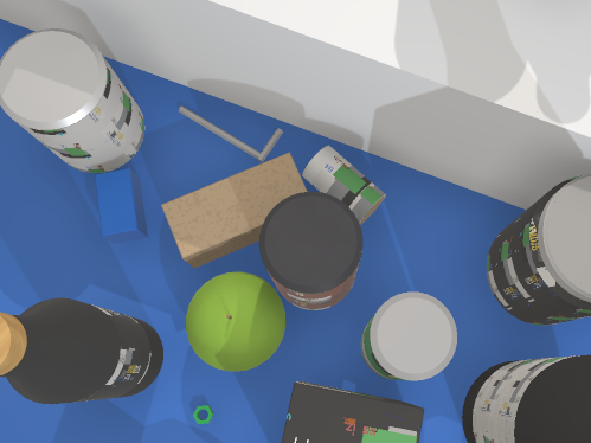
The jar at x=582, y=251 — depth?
40.5 cm.

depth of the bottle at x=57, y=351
37.9 cm.

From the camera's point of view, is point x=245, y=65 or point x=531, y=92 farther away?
Point x=245, y=65.

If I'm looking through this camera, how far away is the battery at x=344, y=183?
54.1 cm.

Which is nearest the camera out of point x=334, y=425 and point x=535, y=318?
Point x=334, y=425.

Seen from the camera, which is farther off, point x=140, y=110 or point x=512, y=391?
Point x=140, y=110.

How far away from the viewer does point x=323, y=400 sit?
41.9 cm.

